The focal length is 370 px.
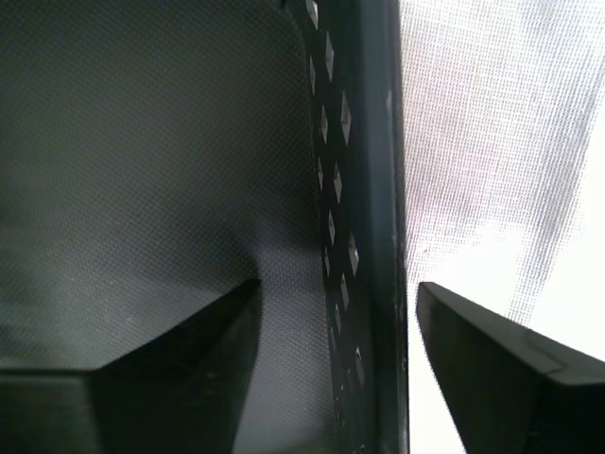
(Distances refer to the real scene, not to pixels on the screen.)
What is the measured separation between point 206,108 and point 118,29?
2.9 cm

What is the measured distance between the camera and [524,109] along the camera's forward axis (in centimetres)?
10.5

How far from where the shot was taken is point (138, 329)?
11.2cm

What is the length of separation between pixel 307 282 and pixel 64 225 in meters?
0.07

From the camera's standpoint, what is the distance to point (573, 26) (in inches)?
3.93

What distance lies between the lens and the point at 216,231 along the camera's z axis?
107mm

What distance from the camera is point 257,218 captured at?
107mm

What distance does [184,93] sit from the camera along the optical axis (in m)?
0.10

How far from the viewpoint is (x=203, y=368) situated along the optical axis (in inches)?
2.45

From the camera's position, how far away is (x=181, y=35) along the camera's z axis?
0.309 feet

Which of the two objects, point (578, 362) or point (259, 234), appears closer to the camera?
point (578, 362)

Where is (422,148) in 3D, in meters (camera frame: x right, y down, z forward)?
(0.032, -0.023, 0.106)

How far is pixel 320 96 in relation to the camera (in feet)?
0.27

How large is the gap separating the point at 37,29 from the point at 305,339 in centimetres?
11.2

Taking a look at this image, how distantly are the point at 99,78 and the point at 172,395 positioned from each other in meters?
0.09

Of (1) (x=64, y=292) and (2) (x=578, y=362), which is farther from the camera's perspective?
(1) (x=64, y=292)

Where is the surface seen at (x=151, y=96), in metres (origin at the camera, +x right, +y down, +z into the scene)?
(-0.042, -0.036, 0.097)

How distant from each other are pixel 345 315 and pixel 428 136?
5.7 cm

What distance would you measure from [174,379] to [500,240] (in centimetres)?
10.2

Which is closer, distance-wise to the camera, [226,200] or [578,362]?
[578,362]

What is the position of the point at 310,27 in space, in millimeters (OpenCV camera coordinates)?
(0, -46, 84)
